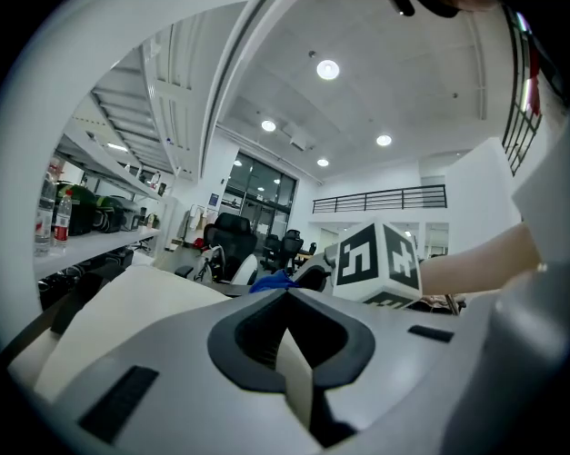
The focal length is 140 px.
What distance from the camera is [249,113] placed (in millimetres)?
4487

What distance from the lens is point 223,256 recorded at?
1.080 m

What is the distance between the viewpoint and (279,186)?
6611 mm

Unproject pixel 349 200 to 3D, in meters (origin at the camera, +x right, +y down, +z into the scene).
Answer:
(2.909, -1.218, 5.760)

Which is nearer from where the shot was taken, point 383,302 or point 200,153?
point 383,302

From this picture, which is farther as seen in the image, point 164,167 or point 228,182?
point 228,182

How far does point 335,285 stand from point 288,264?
2.250 meters

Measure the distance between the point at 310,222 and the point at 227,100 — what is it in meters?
6.469

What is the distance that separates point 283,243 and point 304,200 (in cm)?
516.6

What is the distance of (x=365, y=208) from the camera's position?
5.092 meters

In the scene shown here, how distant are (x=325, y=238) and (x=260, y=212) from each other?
390.7cm

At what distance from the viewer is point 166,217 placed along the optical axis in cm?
377.7

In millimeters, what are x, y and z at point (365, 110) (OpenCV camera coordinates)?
(2778, -3985, 3351)

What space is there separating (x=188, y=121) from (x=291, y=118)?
4.231 m

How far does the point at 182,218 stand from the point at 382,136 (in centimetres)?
749.2

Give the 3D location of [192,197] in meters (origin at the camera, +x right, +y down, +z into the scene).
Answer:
(-3.370, -1.069, 4.350)

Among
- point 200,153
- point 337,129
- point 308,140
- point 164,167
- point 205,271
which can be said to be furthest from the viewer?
point 308,140

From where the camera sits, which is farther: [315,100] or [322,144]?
[322,144]

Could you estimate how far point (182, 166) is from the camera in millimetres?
3666

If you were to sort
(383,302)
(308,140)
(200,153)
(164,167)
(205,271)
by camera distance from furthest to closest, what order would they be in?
(308,140), (200,153), (164,167), (205,271), (383,302)

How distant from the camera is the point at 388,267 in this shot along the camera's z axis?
87 millimetres

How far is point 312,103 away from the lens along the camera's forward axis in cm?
374.6

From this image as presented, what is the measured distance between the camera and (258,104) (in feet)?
13.469
